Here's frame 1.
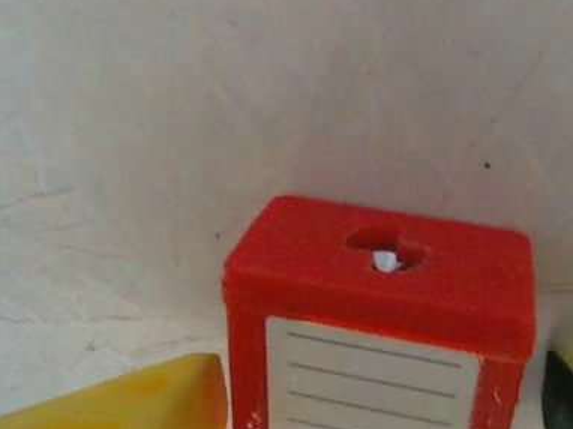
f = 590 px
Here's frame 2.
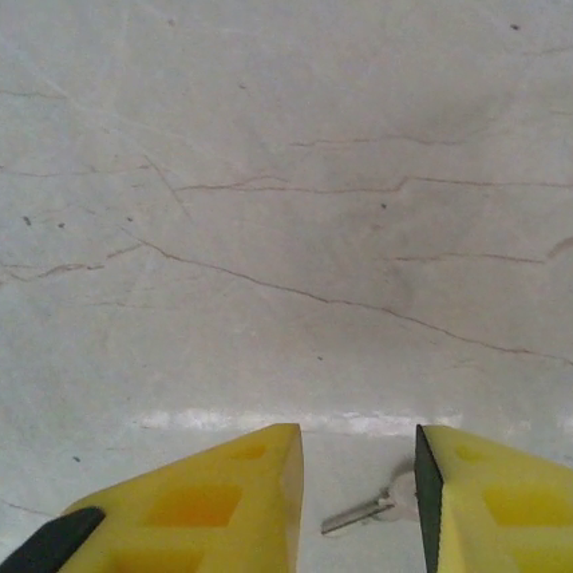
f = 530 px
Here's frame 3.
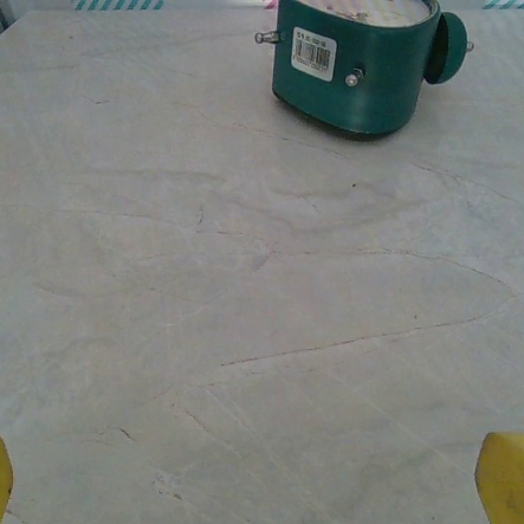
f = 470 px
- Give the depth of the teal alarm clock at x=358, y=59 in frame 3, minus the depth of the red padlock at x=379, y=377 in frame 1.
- 14.9 centimeters.
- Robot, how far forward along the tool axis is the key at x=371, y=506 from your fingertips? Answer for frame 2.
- 2.0 centimeters.
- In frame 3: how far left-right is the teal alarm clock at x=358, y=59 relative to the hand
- 5.8 centimeters right.
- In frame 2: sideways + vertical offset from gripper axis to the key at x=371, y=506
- 0.3 centimeters right; 4.0 centimeters down.
